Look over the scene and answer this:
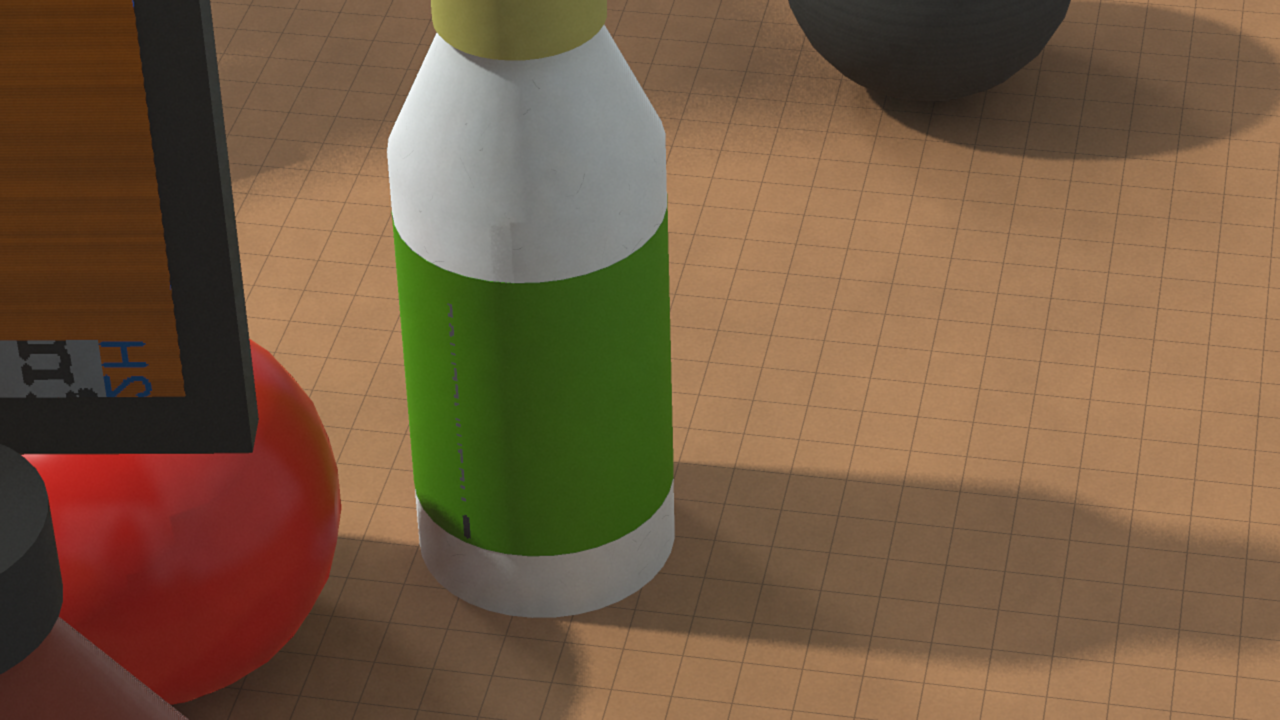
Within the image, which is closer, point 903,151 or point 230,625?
point 230,625

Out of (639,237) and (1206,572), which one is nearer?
(639,237)

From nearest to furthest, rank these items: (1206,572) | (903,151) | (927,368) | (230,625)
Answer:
(230,625), (1206,572), (927,368), (903,151)

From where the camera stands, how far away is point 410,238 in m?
0.59

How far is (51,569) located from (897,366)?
1.110 feet

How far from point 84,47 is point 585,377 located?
0.16 metres

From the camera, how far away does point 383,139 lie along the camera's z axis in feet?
2.49

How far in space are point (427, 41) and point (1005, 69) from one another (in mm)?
140

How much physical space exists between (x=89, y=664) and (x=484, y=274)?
0.21 meters

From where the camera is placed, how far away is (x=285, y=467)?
1.914 feet

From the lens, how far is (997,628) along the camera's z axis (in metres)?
0.62

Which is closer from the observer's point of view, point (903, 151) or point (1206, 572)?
point (1206, 572)

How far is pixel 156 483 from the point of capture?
22.41 inches

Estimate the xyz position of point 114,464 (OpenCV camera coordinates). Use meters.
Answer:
(-0.088, 0.018, 0.569)

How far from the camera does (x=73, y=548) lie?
568 millimetres

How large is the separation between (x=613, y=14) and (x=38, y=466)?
0.27m

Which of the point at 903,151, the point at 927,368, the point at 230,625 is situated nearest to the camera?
the point at 230,625

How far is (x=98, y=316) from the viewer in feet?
1.61

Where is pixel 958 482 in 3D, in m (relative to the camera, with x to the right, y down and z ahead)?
(0.062, 0.024, 0.657)

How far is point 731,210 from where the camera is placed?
73.3 cm

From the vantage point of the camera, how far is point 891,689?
24.02 inches

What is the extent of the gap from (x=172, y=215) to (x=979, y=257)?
27.5 centimetres

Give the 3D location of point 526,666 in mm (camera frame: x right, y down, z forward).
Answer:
(-21, 56, 617)
